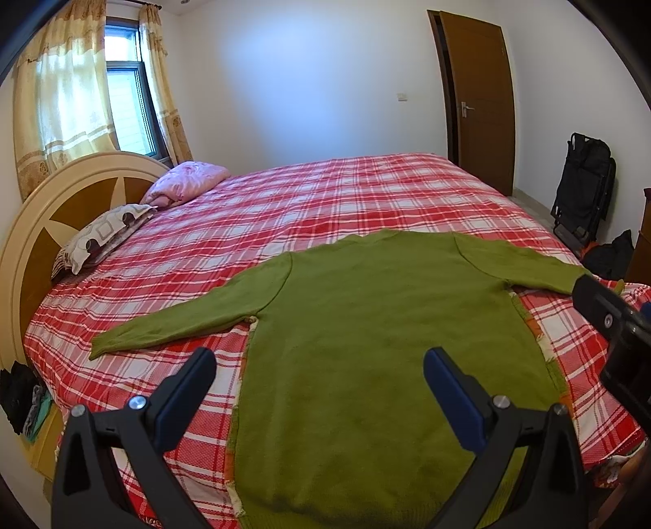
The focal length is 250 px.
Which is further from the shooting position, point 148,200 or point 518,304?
point 148,200

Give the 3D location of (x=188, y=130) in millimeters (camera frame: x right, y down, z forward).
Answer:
(-1252, -1421, 1852)

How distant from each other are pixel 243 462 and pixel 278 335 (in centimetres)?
16.9

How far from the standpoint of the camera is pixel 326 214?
62.7 centimetres

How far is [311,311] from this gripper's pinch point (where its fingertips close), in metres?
0.219

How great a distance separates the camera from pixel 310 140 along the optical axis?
6.635ft

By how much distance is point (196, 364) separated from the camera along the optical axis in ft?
0.300

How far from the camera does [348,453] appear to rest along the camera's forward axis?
0.191 metres

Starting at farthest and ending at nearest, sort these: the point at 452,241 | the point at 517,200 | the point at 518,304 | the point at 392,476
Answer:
1. the point at 517,200
2. the point at 452,241
3. the point at 518,304
4. the point at 392,476

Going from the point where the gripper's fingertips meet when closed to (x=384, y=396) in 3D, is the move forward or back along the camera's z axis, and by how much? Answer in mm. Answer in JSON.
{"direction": "forward", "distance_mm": 102}

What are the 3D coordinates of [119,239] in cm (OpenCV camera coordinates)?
(-90.5, -18.1, 86.5)

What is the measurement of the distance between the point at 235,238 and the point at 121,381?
18.08 inches

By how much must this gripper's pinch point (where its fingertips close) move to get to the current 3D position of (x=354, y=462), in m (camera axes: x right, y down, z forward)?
(0.033, 0.132, 0.051)

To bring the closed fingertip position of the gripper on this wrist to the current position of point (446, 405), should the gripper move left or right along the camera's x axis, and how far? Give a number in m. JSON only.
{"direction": "right", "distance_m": 0.051}

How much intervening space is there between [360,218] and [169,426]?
22.89 inches

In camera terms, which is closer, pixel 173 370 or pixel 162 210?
pixel 173 370

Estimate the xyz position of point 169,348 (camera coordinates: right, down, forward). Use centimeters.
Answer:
(-22.9, 10.7, 32.5)

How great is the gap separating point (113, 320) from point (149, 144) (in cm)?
179.9

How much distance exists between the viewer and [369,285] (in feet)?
1.237

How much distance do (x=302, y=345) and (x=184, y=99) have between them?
254.9 centimetres

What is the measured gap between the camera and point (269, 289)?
40.4 cm

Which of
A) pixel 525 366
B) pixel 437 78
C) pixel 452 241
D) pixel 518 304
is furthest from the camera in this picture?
pixel 437 78

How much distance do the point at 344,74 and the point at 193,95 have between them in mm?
1418

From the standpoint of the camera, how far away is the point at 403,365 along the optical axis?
0.838ft

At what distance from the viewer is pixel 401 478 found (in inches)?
6.32

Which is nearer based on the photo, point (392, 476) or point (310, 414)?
point (392, 476)

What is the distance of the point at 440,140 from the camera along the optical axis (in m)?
1.922
